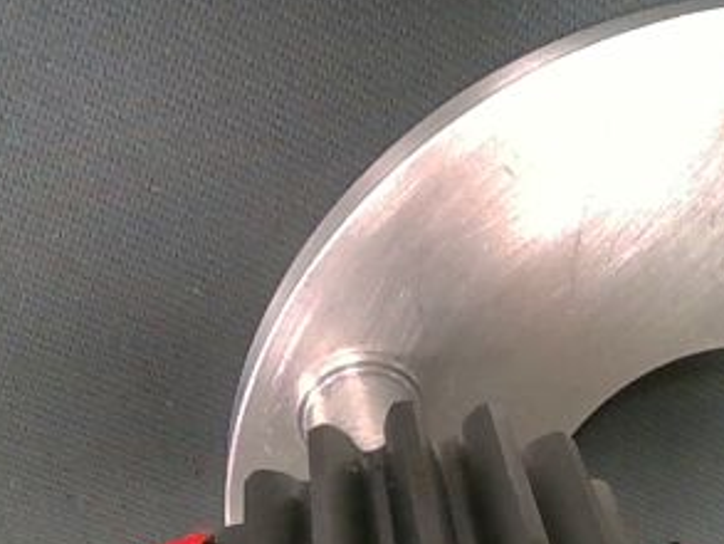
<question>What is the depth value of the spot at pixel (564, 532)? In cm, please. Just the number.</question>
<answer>8.1</answer>
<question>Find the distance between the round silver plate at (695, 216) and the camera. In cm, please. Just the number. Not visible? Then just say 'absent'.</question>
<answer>12.0</answer>
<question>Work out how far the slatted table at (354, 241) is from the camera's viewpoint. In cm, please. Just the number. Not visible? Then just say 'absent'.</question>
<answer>absent</answer>
